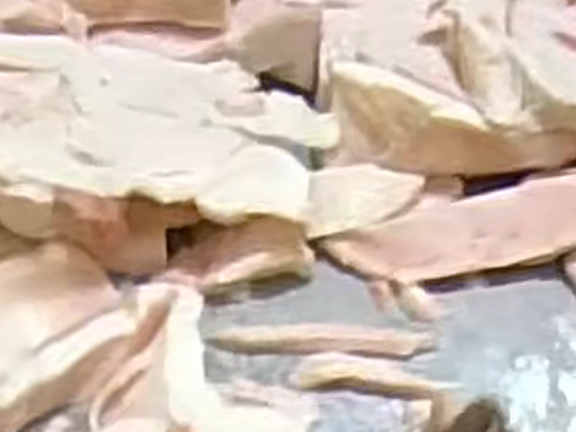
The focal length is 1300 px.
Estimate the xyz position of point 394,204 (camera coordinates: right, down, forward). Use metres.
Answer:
(0.055, -0.006, 0.674)

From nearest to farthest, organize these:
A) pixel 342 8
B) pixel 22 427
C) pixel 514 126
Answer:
pixel 22 427 < pixel 514 126 < pixel 342 8

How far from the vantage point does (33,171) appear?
0.615 meters

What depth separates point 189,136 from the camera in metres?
0.643

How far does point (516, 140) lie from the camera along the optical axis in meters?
0.667

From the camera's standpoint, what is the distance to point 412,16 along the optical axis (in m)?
0.725

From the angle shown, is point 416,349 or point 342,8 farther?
point 342,8

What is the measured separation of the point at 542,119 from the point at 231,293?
0.181 meters

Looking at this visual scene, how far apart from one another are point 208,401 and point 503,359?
0.504ft

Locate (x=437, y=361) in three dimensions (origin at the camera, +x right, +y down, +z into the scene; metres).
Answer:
(0.073, 0.071, 0.637)

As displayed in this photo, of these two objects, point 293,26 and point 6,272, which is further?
point 293,26

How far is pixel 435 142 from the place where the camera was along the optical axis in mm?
678

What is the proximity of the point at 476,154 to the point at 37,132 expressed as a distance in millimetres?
222

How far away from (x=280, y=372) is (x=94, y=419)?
0.302 feet

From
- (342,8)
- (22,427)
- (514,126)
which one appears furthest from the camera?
(342,8)

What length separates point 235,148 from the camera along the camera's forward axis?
642 mm

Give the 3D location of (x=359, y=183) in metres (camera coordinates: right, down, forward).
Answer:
(0.037, -0.017, 0.678)

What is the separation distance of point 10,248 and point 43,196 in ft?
0.170

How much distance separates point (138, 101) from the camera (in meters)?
0.651

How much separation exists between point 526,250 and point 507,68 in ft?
0.308

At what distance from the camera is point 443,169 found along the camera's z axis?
2.251ft

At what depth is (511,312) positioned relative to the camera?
0.660m
